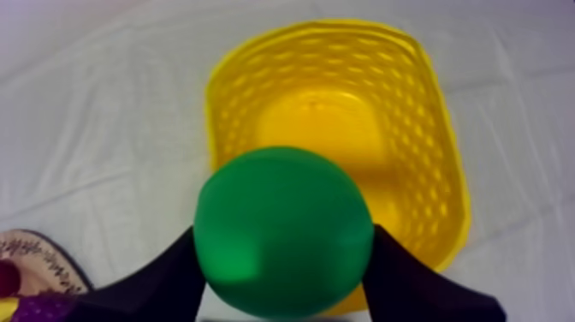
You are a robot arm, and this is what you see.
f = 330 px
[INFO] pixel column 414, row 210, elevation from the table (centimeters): 2.5
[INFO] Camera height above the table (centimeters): 32.3
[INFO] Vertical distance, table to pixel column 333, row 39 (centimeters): 8.0
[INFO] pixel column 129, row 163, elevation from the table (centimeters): 0.0
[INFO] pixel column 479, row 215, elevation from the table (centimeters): 0.0
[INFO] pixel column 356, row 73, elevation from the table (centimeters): 3.2
